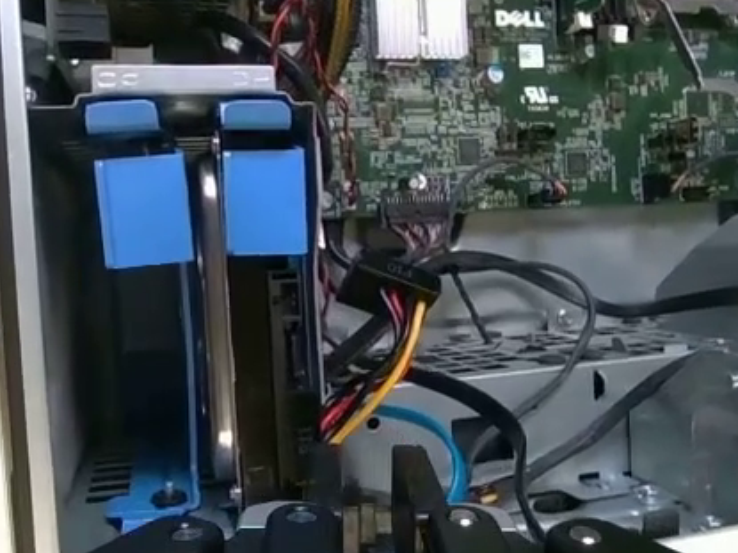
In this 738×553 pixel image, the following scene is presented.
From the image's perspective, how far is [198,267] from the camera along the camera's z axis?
0.179m

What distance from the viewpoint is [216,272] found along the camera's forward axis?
177 mm

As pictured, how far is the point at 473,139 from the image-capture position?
340mm

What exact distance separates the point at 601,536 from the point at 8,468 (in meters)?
0.122

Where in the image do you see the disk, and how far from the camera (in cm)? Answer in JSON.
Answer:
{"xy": [226, 372], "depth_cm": 18.0}

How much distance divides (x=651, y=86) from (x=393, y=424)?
0.795 feet

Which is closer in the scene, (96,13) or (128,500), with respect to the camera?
(96,13)

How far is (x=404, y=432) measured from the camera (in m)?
0.233

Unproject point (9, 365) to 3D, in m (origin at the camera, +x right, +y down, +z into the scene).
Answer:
(-0.080, 0.020, 0.150)

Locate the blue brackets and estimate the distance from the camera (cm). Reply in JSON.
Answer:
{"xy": [144, 208], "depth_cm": 16.6}

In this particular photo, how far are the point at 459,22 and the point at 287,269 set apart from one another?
20.0 centimetres

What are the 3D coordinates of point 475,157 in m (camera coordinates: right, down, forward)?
(0.051, -0.057, 0.341)

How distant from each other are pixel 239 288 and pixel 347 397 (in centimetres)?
4.0

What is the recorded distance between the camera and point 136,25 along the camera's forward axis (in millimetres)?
276

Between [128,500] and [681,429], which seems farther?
[681,429]

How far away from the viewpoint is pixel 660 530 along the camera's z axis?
22.4 centimetres

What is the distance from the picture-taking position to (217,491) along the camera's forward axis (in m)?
0.197

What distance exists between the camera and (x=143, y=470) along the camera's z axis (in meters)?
0.224

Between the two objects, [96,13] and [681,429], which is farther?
[681,429]
